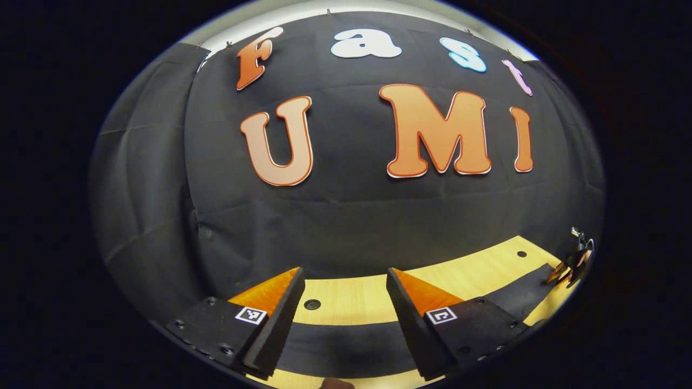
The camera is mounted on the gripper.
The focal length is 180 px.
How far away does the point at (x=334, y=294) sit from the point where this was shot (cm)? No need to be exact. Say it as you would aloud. Forty-eight centimetres
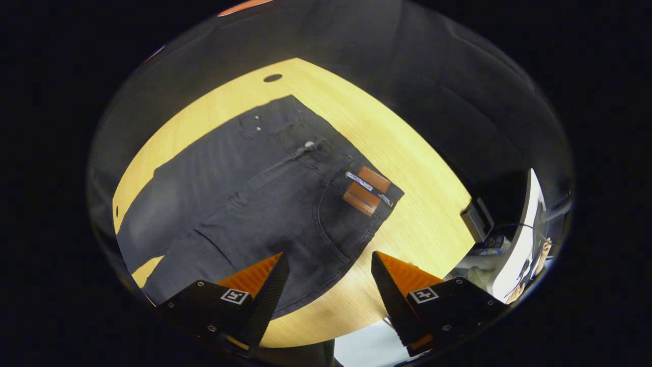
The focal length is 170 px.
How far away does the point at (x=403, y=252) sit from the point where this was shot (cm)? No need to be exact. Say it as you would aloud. Twenty centimetres
